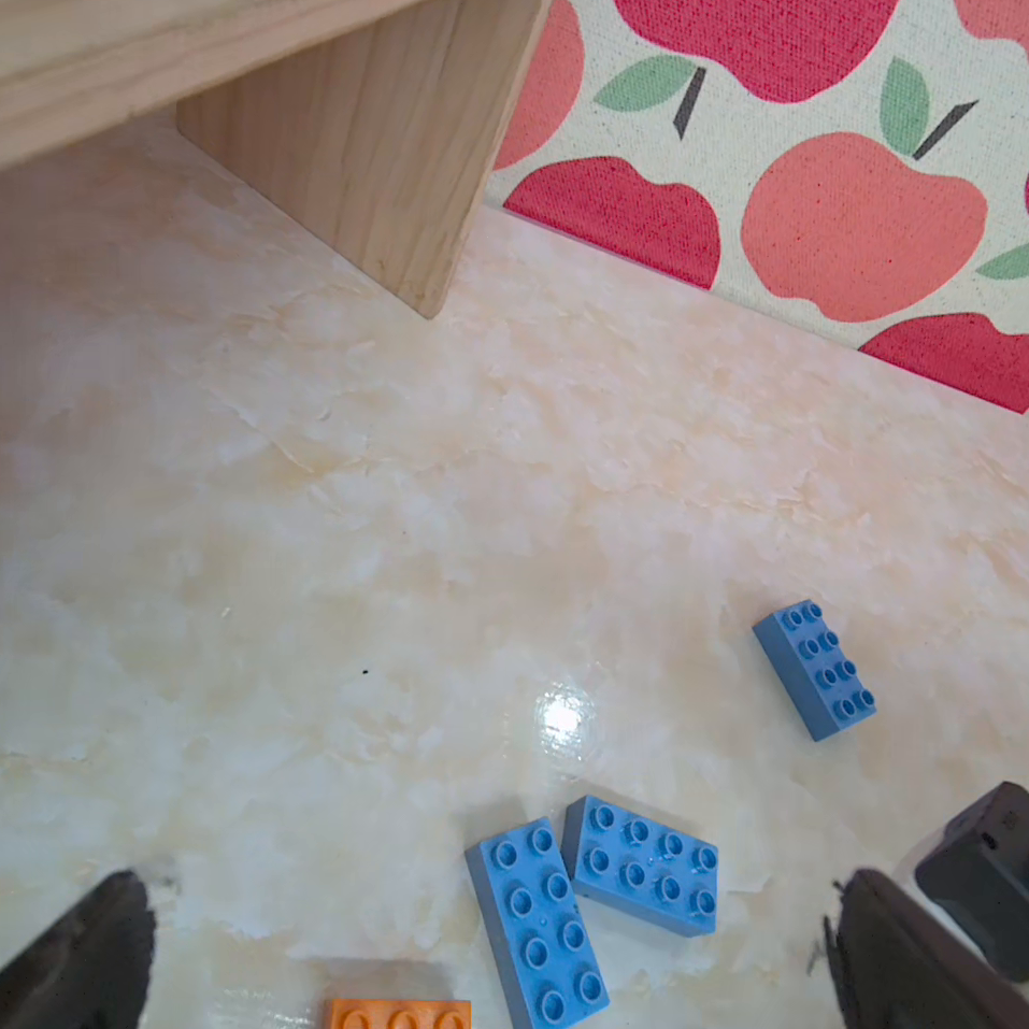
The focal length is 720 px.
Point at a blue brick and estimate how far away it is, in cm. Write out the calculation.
Pixel: (552, 981)
Edge pixels: (492, 946), (580, 917)
Size in pixels = sqrt((580 - 492)^2 + (946 - 917)^2) = 93 px
Actual size: about 3.4 cm
Depth = focal length * actual size / size in pixels = 720 * 3.4 / 93 = 26.3 cm
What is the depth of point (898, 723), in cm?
40.8
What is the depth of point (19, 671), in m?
0.27
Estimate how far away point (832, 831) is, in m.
0.36
